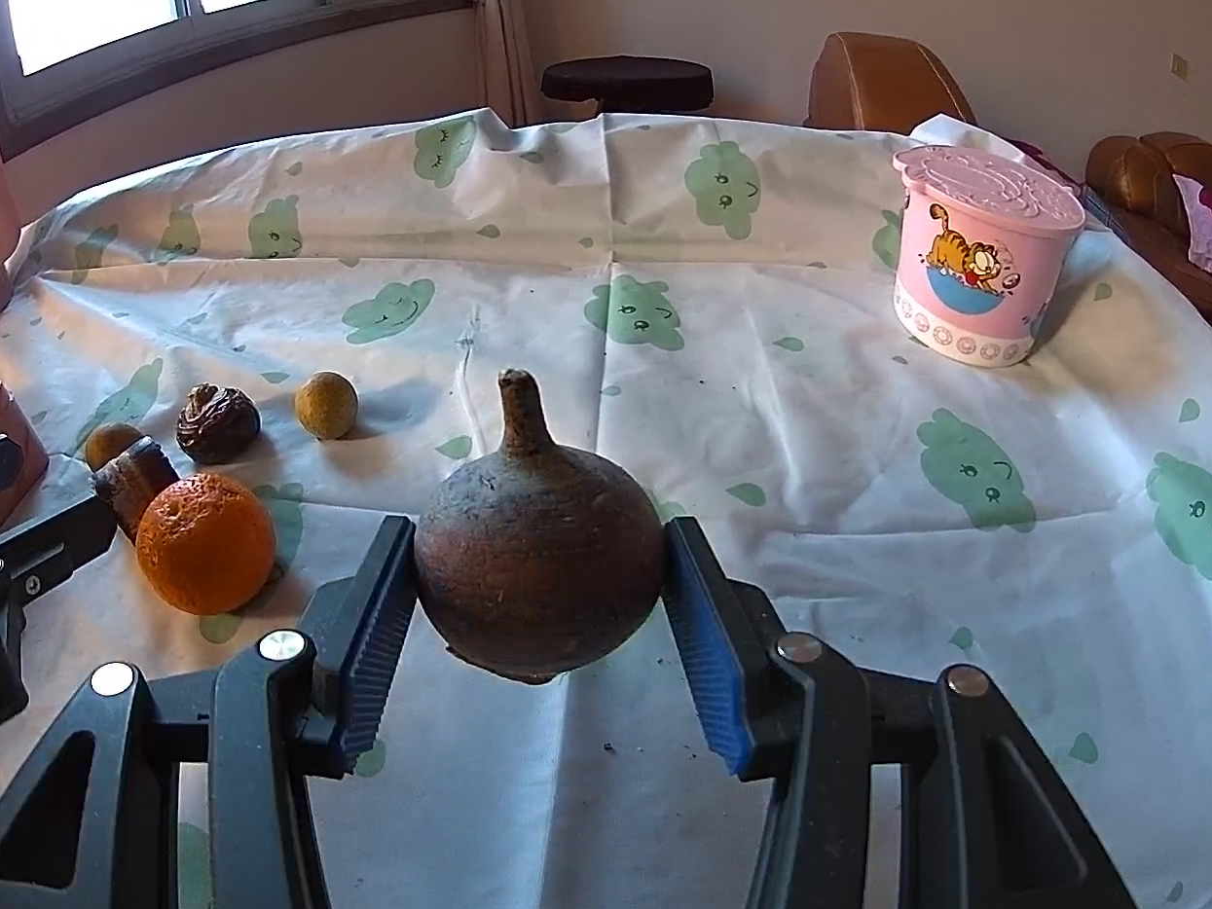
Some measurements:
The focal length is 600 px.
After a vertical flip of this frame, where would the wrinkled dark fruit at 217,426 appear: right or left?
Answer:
Left.
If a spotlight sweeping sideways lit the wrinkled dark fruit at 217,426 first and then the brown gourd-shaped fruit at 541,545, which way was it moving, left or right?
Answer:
Right.
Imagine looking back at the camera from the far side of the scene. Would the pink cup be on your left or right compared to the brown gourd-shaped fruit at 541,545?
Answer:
Left.
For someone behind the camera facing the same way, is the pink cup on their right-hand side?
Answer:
Yes.
